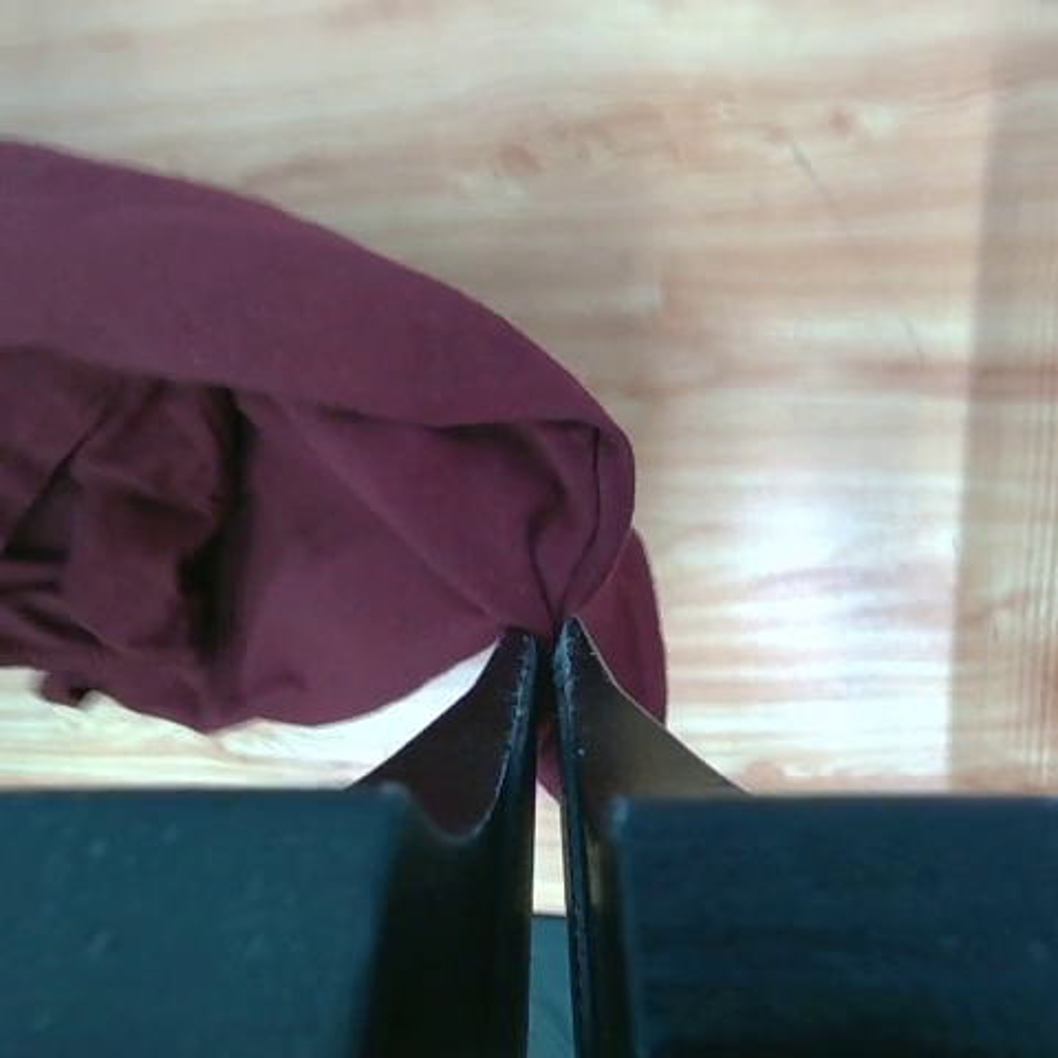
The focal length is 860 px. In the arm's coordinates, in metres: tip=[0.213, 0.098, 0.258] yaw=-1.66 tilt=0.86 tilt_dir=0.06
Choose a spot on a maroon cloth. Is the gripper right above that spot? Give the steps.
Maroon cloth: pixel (208, 463)
Where the gripper would land: (649, 557)
Error right in the picture: about -0.116 m
Error up in the picture: about 0.036 m
Picture right, in the arm's axes = (cos(yaw), sin(yaw)) = (cos(-1.66), sin(-1.66)) = (-0.089, -0.996)
Picture up, in the arm's axes = (-sin(yaw), cos(yaw)) = (0.996, -0.089)
Move = error right * picture right + error up * picture up = -0.116 * (-0.089, -0.996) + 0.036 * (0.996, -0.089) = (0.046, 0.112) m
Goal = tip + move = (0.213, 0.098) + (0.046, 0.112) = (0.259, 0.210) m
Distance to move = sqrt(0.046^2 + 0.112^2) = 0.121 m
Lined up (within 0.02 m)? 0.121 >= 0.02, so no
